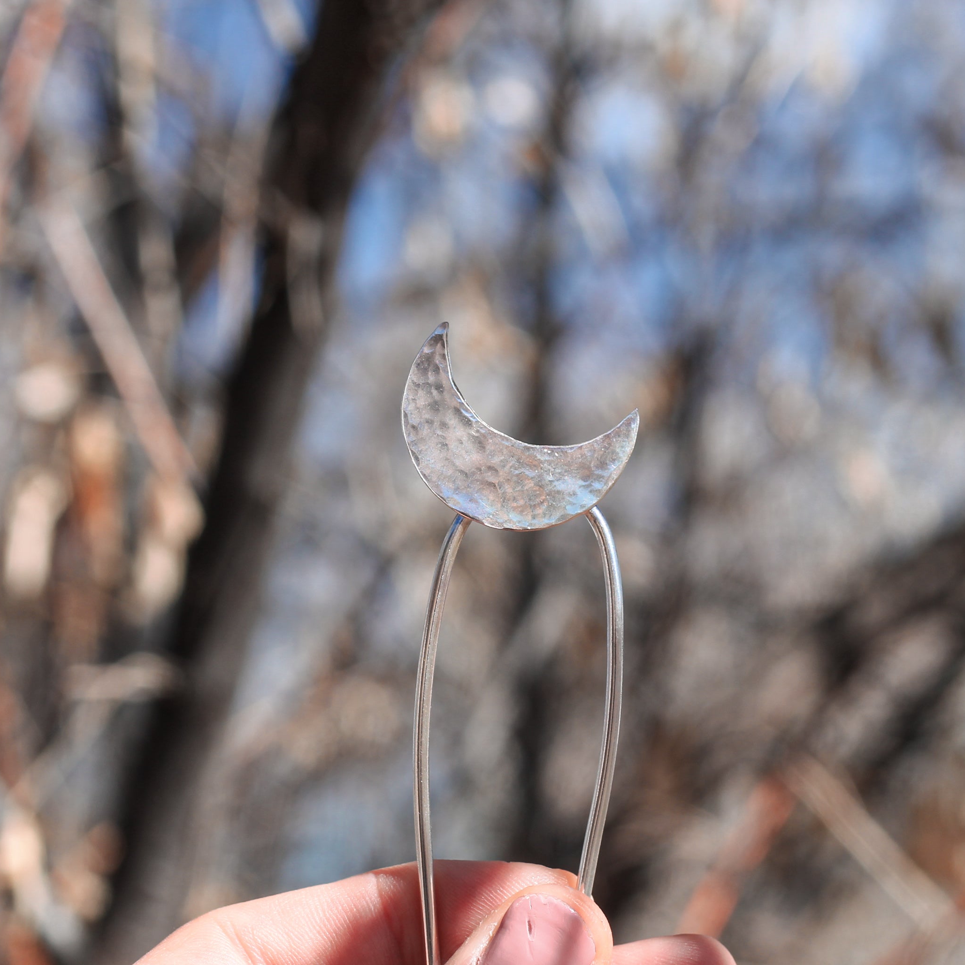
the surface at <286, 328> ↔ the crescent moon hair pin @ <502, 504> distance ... 9.7 cm
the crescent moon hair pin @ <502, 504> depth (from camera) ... 16.4 cm
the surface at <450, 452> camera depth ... 16.5 cm
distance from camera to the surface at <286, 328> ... 24.3 cm
